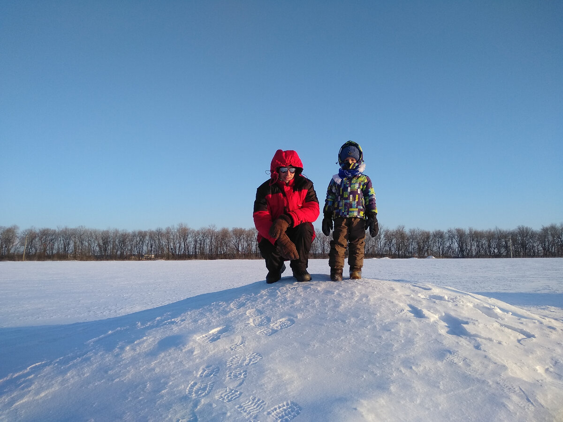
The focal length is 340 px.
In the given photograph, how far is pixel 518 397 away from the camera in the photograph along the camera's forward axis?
1594mm

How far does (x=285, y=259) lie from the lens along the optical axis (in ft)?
11.2

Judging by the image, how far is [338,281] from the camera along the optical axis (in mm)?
3250

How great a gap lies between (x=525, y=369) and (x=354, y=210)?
198 centimetres

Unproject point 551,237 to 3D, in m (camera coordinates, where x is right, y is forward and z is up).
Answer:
(49.32, 61.75, -4.75)

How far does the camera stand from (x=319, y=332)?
7.22 ft

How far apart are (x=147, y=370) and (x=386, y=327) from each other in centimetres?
149

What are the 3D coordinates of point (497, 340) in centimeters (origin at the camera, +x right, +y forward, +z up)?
(138, 216, -83)

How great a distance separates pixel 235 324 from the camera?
2396 millimetres

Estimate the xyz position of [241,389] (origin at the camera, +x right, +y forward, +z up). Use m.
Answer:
(-0.20, 1.65, -0.87)

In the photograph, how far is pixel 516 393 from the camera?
1.62m

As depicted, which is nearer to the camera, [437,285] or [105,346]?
[105,346]

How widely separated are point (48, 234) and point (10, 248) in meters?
5.79

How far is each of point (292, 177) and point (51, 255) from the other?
206 ft

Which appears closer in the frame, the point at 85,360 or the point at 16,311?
the point at 85,360

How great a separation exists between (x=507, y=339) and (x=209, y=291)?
7.27 m

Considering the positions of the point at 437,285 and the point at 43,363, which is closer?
the point at 43,363

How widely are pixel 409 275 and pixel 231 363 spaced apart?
39.2ft

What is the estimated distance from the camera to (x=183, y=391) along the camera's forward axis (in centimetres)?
168

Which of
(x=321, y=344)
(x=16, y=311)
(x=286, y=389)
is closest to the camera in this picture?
(x=286, y=389)

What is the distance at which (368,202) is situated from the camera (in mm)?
3643

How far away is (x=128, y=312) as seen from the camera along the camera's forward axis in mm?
5820

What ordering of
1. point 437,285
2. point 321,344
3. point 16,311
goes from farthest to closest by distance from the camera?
point 16,311 > point 437,285 > point 321,344
